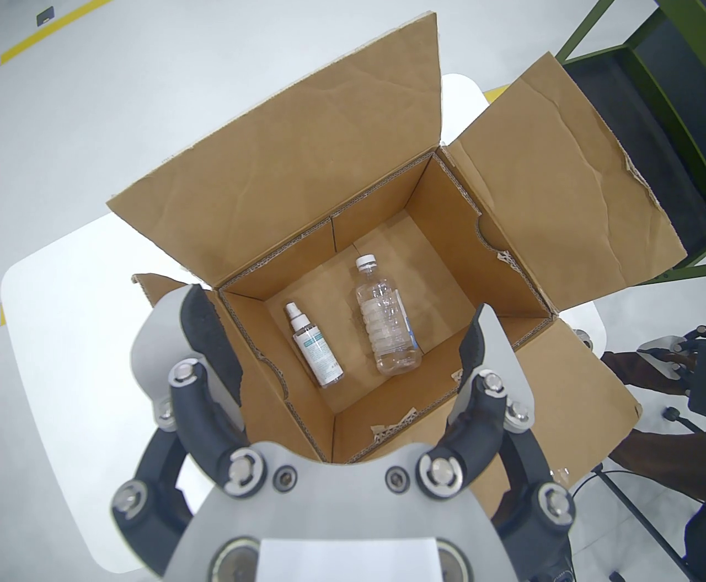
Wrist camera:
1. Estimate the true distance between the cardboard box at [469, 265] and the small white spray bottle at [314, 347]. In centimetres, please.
That's roughly 25.4 cm.
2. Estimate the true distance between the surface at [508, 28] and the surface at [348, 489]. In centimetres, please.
That's roughly 199.6 cm.
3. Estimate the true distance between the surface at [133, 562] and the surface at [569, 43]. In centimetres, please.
That's roughly 144.1 cm.
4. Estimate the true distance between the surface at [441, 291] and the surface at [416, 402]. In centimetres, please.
That's roughly 20.9 cm.
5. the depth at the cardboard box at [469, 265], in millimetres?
Looks like 374 mm.
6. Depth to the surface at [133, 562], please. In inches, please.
Roughly 15.4 in.
